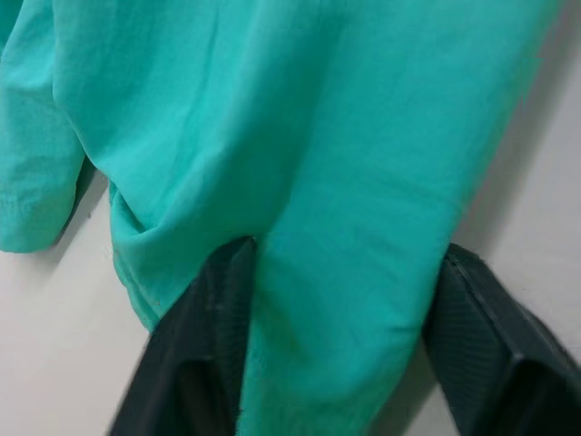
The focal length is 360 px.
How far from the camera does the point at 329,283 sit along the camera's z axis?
3.40 inches

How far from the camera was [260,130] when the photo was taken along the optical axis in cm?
8.4

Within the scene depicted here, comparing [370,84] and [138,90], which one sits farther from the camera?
[138,90]

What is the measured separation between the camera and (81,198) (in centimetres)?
21.2

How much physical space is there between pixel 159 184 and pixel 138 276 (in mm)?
28

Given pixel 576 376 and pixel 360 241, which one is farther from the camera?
pixel 360 241

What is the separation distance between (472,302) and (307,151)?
1.96 inches

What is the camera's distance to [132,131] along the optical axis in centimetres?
12.2

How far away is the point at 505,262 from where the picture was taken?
3.52 inches

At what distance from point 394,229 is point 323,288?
0.075 ft

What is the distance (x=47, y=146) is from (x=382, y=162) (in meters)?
0.171

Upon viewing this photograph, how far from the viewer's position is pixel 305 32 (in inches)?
2.99

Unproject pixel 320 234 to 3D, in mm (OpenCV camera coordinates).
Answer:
(8, 5, 88)

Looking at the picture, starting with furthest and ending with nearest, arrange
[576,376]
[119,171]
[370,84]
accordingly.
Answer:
[119,171], [370,84], [576,376]

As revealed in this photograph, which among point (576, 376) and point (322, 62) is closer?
point (576, 376)

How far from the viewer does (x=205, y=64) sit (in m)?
0.109

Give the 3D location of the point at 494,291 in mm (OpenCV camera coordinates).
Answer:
(39, 14, 67)

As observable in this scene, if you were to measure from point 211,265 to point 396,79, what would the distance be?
58 mm

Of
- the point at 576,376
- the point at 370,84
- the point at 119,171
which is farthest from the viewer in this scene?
the point at 119,171

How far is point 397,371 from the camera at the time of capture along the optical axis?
0.080 meters

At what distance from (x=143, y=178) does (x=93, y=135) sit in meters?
0.030

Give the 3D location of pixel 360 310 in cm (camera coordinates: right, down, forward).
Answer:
(1.6, 2.1, 8.1)

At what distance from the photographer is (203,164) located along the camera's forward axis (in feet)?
0.285
